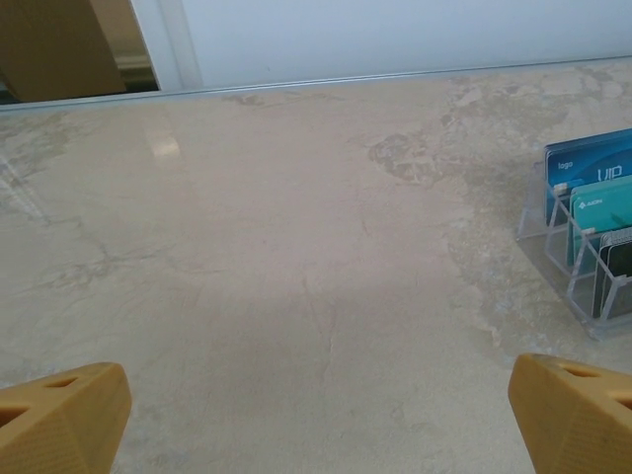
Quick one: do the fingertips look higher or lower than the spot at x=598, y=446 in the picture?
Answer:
Higher.
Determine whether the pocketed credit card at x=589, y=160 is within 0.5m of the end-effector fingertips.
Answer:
Yes.
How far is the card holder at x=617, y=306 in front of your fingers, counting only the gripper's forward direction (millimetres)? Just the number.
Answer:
144
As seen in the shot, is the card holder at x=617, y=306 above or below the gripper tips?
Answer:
Above.
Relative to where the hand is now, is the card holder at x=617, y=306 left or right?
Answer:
right
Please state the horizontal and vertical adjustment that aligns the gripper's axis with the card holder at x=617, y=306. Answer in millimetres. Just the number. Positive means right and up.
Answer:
(207, -86)
